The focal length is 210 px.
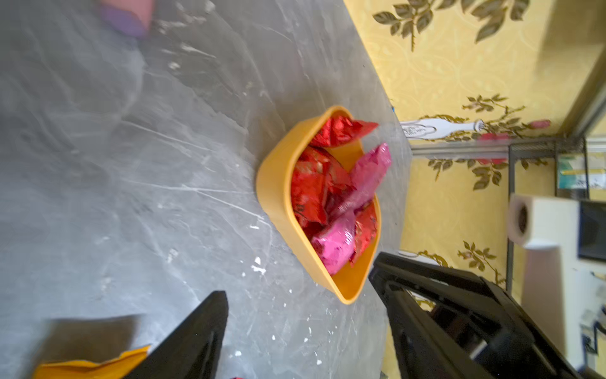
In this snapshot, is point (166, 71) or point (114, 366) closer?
point (114, 366)

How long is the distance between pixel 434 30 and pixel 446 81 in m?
0.15

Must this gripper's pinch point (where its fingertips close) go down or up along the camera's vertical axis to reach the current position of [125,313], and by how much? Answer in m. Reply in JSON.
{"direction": "down", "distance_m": 0.041}

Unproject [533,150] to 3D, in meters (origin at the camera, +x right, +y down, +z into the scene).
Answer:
(0.652, -0.090, 0.600)

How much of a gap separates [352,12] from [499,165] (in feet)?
2.12

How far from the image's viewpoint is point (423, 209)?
30.02 inches

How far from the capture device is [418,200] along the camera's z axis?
2.556 ft

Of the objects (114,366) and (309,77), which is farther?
(309,77)

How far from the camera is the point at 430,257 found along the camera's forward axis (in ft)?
2.33

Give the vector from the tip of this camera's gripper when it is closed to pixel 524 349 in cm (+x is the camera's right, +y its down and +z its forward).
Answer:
(11.7, 3.2, 1.7)

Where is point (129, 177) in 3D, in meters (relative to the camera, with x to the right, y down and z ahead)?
(-0.130, -0.005, 0.157)

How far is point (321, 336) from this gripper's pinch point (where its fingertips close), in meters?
0.34

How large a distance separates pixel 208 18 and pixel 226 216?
0.18m

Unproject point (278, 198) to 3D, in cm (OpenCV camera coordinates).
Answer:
(-2.5, 1.3, 20.3)

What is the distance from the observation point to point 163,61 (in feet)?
0.56

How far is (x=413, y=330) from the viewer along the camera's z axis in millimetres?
71

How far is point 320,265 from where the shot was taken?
236 millimetres

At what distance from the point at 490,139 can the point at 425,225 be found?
32.7 centimetres

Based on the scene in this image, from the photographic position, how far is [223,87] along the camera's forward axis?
0.21 m

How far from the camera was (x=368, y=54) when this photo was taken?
1.631 feet

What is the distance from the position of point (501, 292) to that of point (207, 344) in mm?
194

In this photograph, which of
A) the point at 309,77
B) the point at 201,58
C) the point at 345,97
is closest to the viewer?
the point at 201,58

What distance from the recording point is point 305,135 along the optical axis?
0.704ft

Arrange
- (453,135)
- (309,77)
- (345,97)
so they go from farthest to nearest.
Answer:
(453,135) → (345,97) → (309,77)

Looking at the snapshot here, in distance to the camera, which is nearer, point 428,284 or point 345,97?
point 428,284

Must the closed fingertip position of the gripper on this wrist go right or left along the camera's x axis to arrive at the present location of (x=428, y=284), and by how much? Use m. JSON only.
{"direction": "right", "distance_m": 0.085}

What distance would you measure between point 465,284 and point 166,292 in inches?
9.49
